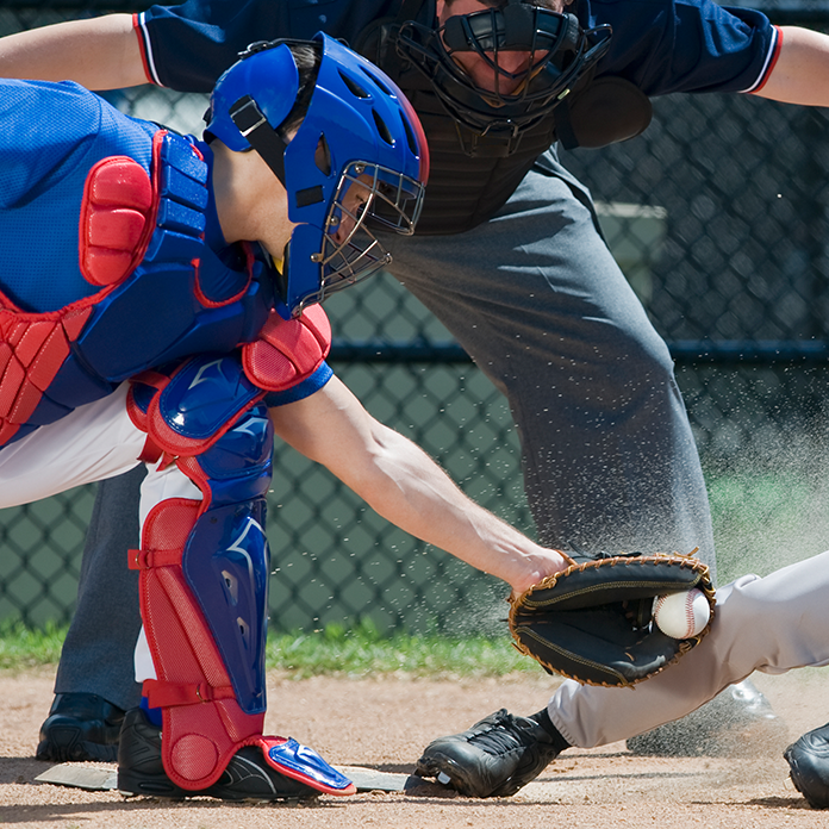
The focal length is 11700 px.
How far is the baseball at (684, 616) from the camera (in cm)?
1402.4
